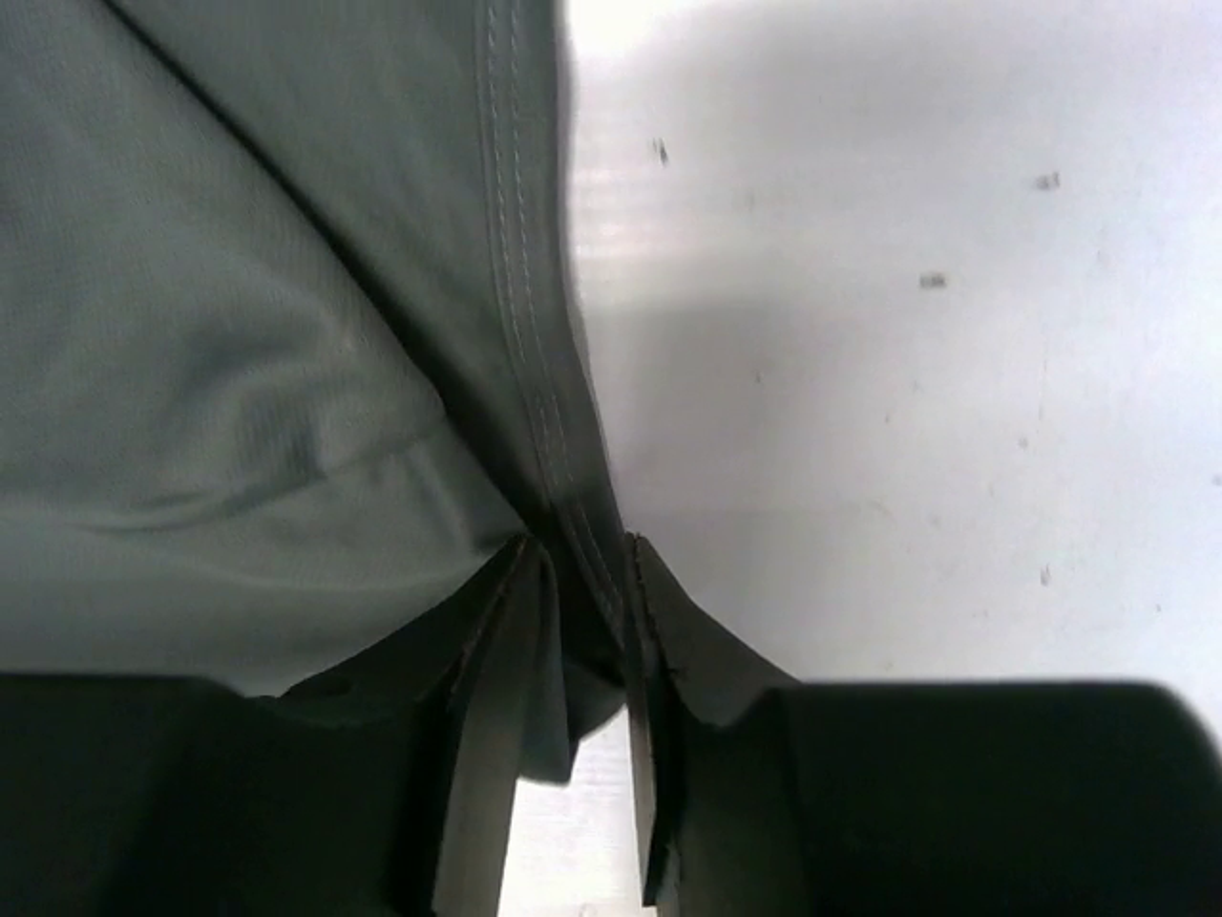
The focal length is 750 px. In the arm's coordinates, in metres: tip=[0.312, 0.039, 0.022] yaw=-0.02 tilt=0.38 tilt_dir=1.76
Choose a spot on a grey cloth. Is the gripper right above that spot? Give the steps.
Grey cloth: pixel (294, 390)
Going straight down, the gripper lands at: (584, 533)
Offset right in the picture ≈ -0.058 m
Offset up in the picture ≈ 0.029 m
Picture right, in the arm's axes = (cos(yaw), sin(yaw)) = (cos(-0.02), sin(-0.02)) = (1.000, -0.020)
Picture up, in the arm's axes = (-sin(yaw), cos(yaw)) = (0.020, 1.000)
Move = offset right × picture right + offset up × picture up = -0.058 × (1.000, -0.020) + 0.029 × (0.020, 1.000) = (-0.057, 0.030) m
Goal = tip + move = (0.312, 0.039) + (-0.057, 0.030) = (0.255, 0.069) m
Distance to move = √((-0.057)² + 0.030²) = 0.064 m
Lined up (within 0.02 m)? 0.064 ≥ 0.02, so no
